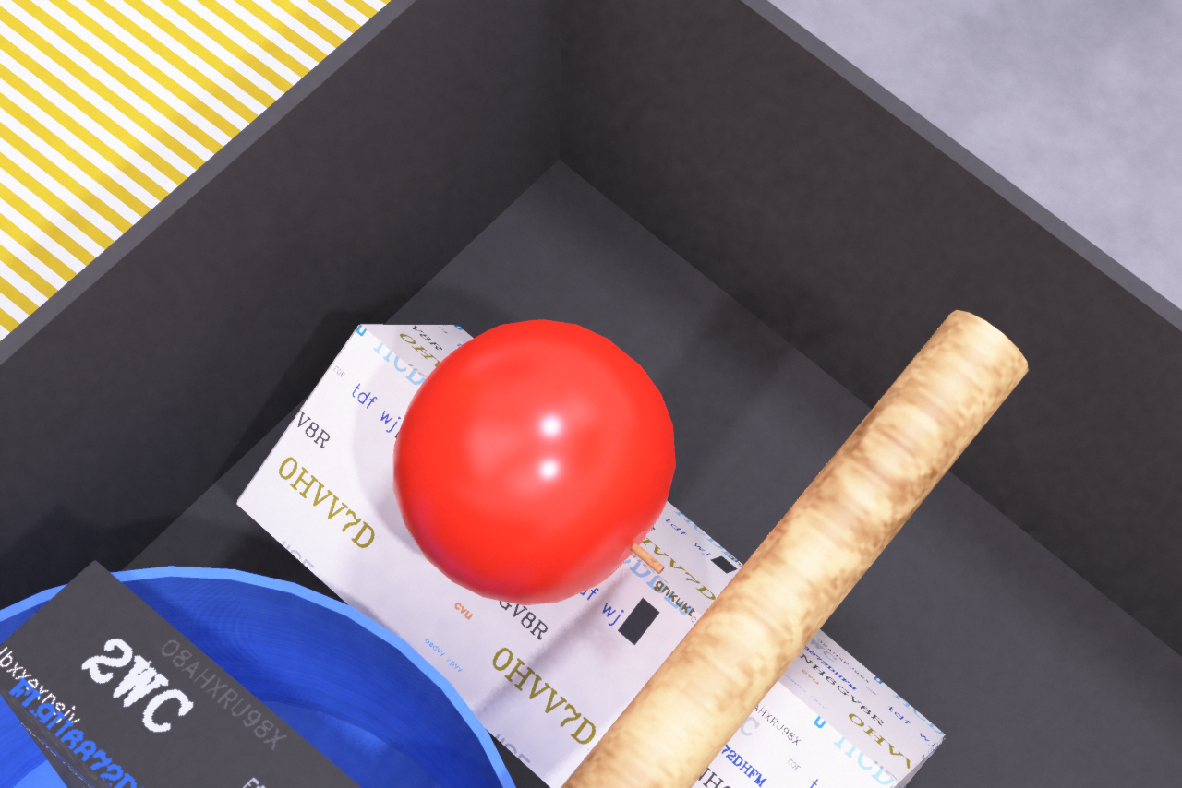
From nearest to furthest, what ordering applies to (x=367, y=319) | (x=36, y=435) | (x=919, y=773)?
(x=36, y=435), (x=919, y=773), (x=367, y=319)

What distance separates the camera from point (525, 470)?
539mm

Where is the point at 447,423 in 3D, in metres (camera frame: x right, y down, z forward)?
(-0.037, 0.008, 0.547)

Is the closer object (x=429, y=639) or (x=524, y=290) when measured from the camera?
(x=429, y=639)

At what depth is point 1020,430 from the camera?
670 millimetres

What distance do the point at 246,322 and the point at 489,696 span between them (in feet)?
0.453

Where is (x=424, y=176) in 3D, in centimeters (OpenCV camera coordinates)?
(-5.4, -7.1, 68.8)

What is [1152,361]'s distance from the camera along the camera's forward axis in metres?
0.586

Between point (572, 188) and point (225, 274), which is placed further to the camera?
point (572, 188)

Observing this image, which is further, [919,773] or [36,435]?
[919,773]

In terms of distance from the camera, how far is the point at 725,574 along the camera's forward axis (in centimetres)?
65.0

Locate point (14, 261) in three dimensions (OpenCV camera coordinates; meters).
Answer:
(-0.205, -0.047, 0.755)

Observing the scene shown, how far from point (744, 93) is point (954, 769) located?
0.748 feet

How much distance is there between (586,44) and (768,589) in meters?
0.239

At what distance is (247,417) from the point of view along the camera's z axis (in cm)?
70.4

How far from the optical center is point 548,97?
2.385 feet

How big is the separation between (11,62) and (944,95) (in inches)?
47.97

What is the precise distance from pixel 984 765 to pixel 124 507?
289 millimetres

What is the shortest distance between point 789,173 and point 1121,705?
20.8 cm

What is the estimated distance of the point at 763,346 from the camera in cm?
74.5

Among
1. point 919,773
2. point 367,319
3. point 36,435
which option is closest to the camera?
point 36,435

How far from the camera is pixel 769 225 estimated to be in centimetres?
69.2

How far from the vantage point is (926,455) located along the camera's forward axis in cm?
53.2
